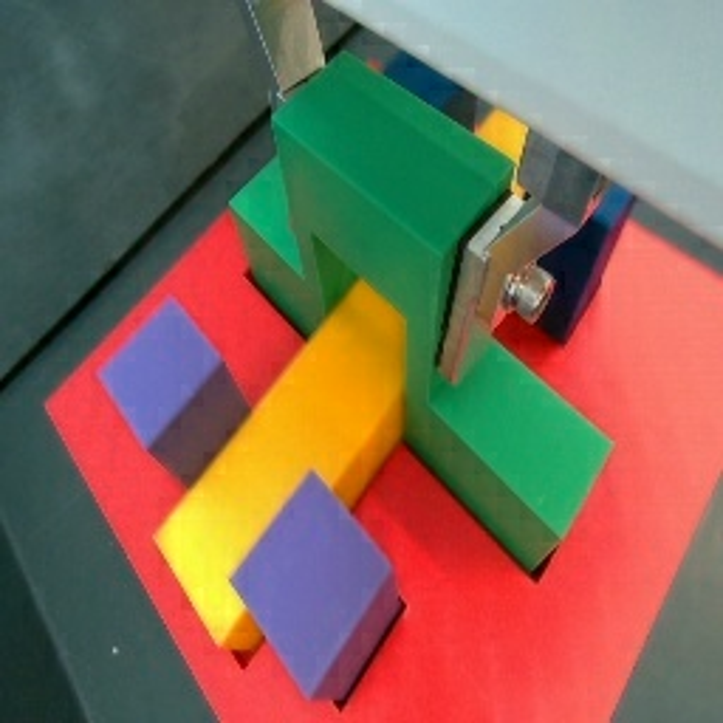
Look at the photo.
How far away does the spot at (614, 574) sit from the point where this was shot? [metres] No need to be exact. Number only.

0.15

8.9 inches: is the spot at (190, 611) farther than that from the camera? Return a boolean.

False

